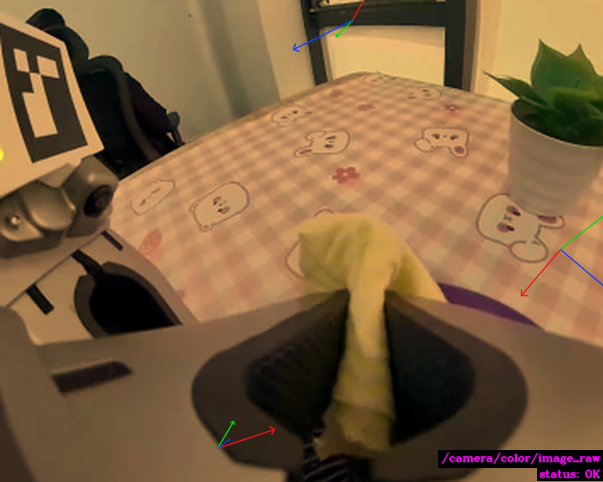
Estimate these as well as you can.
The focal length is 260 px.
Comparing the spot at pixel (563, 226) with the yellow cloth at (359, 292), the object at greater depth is the spot at pixel (563, 226).
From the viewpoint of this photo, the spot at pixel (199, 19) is 136 cm away.
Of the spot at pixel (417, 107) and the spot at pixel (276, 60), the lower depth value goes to the spot at pixel (417, 107).
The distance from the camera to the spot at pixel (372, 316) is 11 cm.
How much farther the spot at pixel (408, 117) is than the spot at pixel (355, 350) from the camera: 27 cm.
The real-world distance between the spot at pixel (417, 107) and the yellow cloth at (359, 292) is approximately 43 cm.
